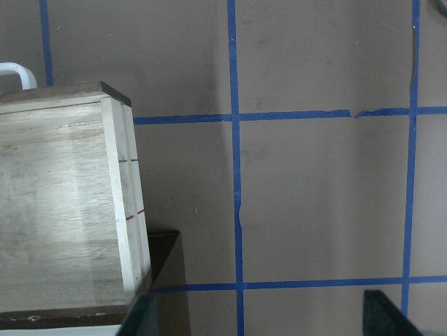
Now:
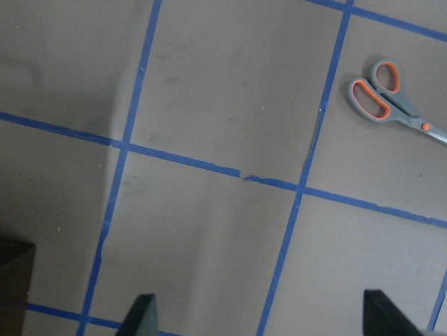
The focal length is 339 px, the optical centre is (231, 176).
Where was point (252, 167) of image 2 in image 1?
[360, 102]
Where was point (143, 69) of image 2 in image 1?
[234, 39]
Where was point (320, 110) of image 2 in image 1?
[414, 27]
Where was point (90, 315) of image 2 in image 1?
[244, 281]
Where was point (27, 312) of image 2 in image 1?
[189, 293]
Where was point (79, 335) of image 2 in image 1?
[240, 303]
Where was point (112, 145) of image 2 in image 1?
[223, 120]
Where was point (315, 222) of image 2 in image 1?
[435, 139]
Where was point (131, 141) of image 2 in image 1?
[240, 111]
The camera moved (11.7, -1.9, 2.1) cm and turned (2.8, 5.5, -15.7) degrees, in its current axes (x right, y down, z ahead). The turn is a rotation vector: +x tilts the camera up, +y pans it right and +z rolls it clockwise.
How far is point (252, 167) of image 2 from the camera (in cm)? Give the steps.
In image 1: (360, 102)
Lens distortion: small
Corrected for the turn = (360, 102) rotated by (-2.8, -5.5, 15.7) degrees = (336, 153)
Disparity in x = 336 - 252 = 84 px
Pixels from centre = 336 - 231 = 105 px
Depth = (focal length * move right - pixels from centre * move ahead) / disparity = (339 * 11.7 - 105 * 2.1) / 84 = (3966.3 - 220.5) / 84 = 3745.8 / 84 = 44.6 cm
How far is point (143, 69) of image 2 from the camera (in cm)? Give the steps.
In image 1: (234, 39)
Lens distortion: small
Corrected for the turn = (234, 39) rotated by (-2.8, -5.5, 15.7) degrees = (236, 59)
Disparity in x = 236 - 143 = 93 px
Pixels from centre = 236 - 231 = 5 px
Depth = (focal length * move right - pixels from centre * move ahead) / disparity = (339 * 11.7 - 5 * 2.1) / 93 = (3966.3 - 10.5) / 93 = 3955.8 / 93 = 42.5 cm
